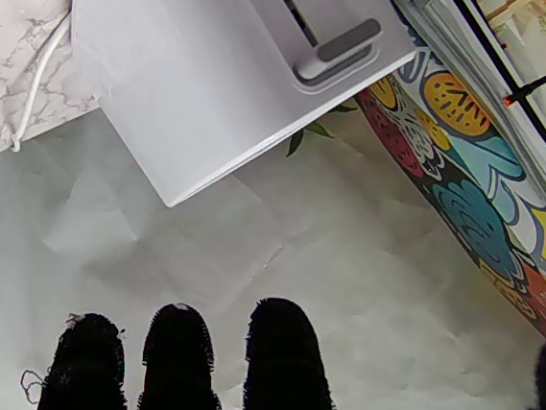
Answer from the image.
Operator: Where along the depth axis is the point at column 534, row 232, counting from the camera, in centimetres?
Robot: 137.0 cm
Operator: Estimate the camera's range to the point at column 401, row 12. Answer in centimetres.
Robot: 144.1 cm
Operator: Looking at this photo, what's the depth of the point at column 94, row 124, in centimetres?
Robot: 98.5 cm
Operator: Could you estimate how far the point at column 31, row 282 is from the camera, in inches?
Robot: 33.5 in
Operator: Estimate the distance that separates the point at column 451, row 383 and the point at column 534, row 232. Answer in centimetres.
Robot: 48.4 cm
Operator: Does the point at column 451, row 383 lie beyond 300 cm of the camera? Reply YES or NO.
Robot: NO
